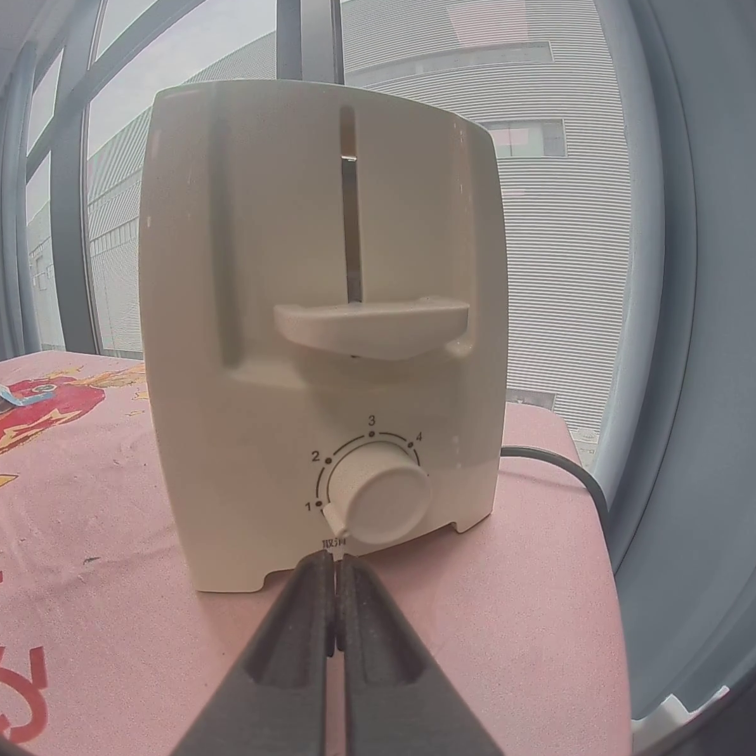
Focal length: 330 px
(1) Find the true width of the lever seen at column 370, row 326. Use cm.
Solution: 1.2 centimeters.
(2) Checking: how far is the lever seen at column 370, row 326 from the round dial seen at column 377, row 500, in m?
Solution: 0.049 meters.
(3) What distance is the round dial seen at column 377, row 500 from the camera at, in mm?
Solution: 90 millimeters.
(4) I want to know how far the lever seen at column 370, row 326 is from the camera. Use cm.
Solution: 7.1 centimeters.
